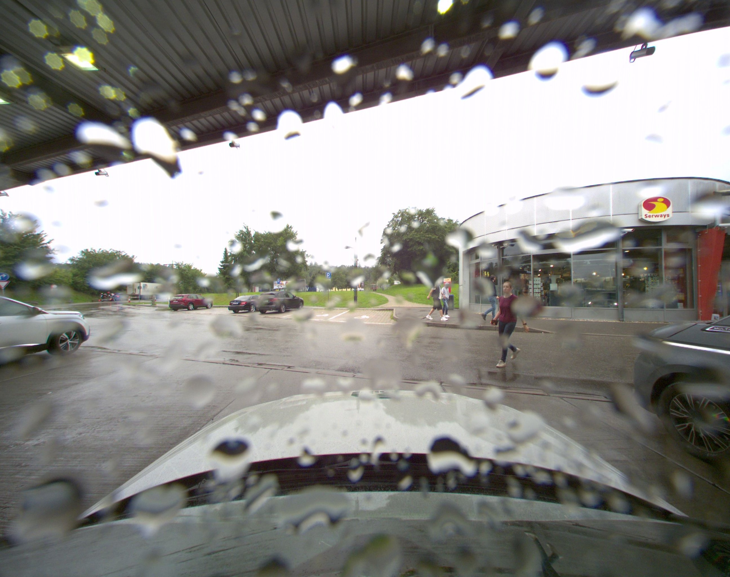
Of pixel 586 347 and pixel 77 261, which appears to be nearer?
pixel 586 347

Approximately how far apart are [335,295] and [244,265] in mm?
29661

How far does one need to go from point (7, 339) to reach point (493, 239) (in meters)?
16.3

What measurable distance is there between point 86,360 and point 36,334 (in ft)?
3.99

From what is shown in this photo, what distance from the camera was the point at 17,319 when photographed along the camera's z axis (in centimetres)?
577

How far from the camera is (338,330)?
10.4 m

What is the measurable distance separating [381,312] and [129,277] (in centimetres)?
6832

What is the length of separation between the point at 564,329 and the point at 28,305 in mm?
14700

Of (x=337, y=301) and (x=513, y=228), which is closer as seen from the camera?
(x=513, y=228)

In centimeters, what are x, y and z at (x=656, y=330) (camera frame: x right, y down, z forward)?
(292, 44, 278)

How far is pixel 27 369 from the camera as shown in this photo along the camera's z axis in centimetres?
558

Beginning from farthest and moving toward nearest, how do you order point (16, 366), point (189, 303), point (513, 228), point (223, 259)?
point (223, 259) → point (189, 303) → point (513, 228) → point (16, 366)

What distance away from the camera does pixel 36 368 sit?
18.6 ft

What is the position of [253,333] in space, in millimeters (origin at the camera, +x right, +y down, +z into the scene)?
(-4397, 1722, 10312)

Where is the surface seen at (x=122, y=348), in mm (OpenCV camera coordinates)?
(-6953, 1691, 7667)

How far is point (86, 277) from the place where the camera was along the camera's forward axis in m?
53.3

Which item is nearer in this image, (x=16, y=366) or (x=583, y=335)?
(x=16, y=366)

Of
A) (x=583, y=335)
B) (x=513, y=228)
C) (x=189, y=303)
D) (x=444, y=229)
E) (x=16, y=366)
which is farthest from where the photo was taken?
(x=444, y=229)

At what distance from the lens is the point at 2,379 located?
196 inches

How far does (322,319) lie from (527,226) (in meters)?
11.0

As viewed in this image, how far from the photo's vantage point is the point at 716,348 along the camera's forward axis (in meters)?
2.32

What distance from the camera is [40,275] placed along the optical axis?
43.2 meters

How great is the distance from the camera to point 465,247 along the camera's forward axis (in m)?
16.4
